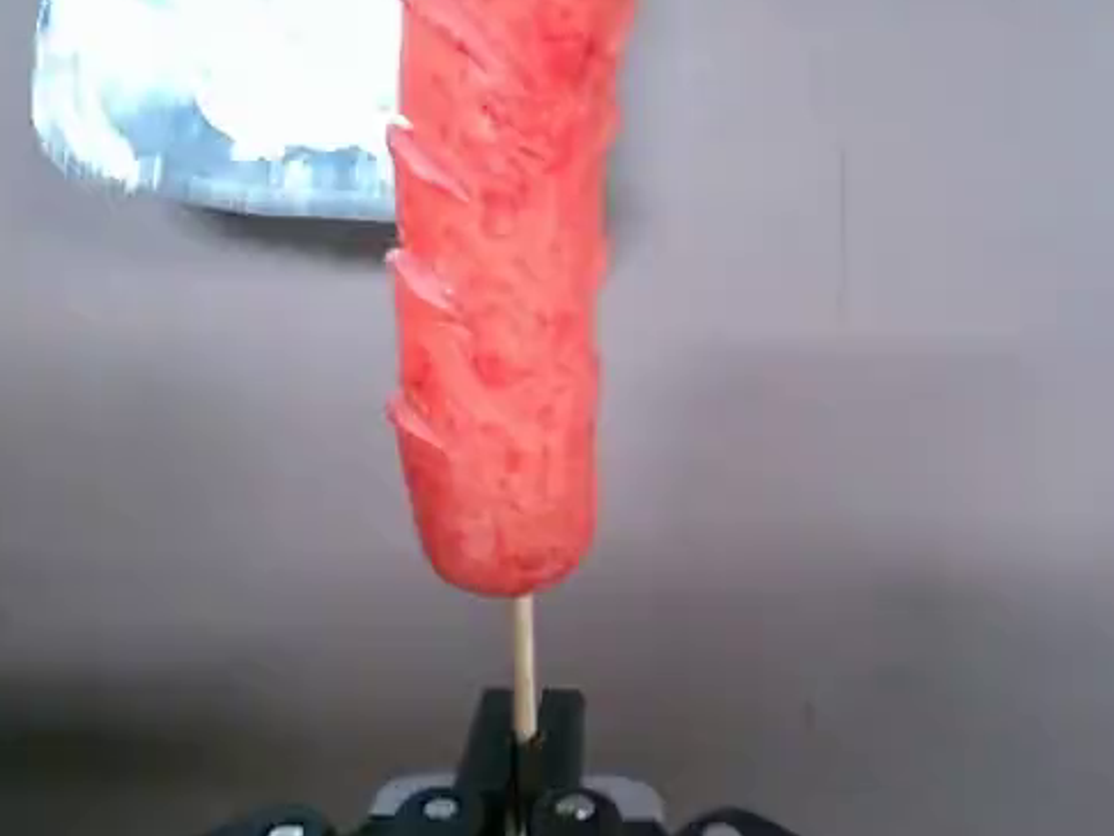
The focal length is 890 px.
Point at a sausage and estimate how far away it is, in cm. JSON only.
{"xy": [520, 5], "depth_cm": 9.4}
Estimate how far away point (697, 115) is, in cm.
29.2
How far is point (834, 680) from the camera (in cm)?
31.7
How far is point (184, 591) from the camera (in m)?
0.326
